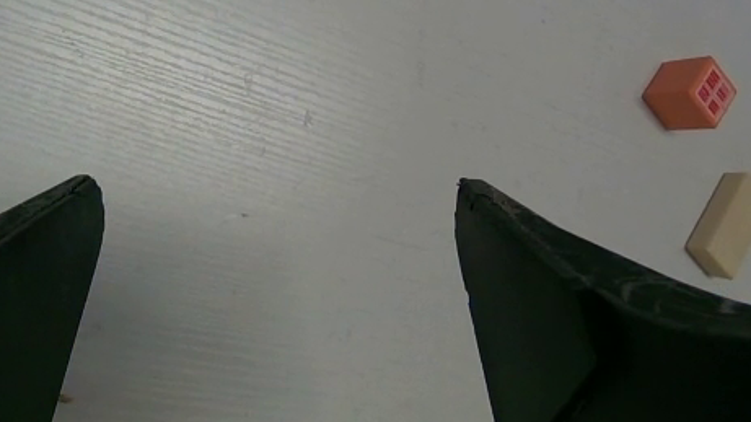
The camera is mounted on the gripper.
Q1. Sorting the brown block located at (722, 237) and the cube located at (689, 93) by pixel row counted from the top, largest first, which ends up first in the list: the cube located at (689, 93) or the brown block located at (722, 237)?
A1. the brown block

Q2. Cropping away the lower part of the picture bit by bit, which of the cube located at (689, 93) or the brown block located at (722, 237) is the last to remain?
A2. the cube

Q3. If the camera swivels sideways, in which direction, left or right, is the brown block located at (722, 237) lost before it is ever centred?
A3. left

